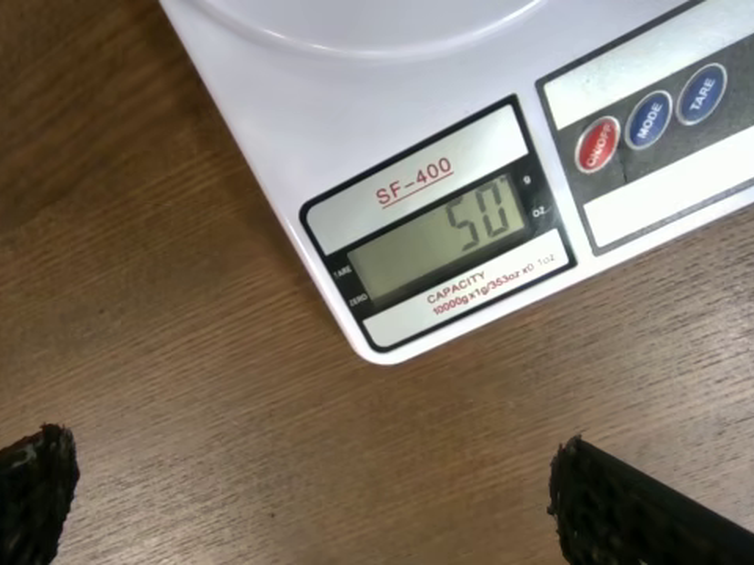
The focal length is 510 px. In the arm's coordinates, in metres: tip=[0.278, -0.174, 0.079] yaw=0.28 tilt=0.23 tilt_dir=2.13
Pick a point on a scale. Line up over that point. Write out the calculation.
Scale: at (490, 142)
Spot straight below the gripper: (334, 336)
Gap right in the image ≈ 0.042 m
Gap up in the image ≈ 0.061 m
Image right, in the arm's axes = (cos(yaw), sin(yaw)) = (cos(0.28), sin(0.28)) = (0.961, 0.276)
Image up, in the arm's axes = (-sin(yaw), cos(yaw)) = (-0.276, 0.961)
Move = gap right × image right + gap up × image up = 0.042 × (0.961, 0.276) + 0.061 × (-0.276, 0.961) = (0.024, 0.070) m
Target = tip + move = (0.278, -0.174) + (0.024, 0.070) = (0.302, -0.104) m
Distance to move = √(0.024² + 0.070²) = 0.074 m
Already lined up (within 0.02 m)? 0.074 ≥ 0.02, so no
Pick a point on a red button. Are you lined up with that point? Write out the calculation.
Red button: at (599, 140)
Spot straight below the gripper: (334, 336)
Gap right in the image ≈ 0.074 m
Gap up in the image ≈ 0.061 m
Image right, in the arm's axes = (cos(yaw), sin(yaw)) = (cos(0.28), sin(0.28)) = (0.961, 0.276)
Image up, in the arm's axes = (-sin(yaw), cos(yaw)) = (-0.276, 0.961)
Move = gap right × image right + gap up × image up = 0.074 × (0.961, 0.276) + 0.061 × (-0.276, 0.961) = (0.054, 0.079) m
Target = tip + move = (0.278, -0.174) + (0.054, 0.079) = (0.332, -0.095) m
Distance to move = √(0.054² + 0.079²) = 0.096 m
Lined up (within 0.02 m)? 0.096 ≥ 0.02, so no
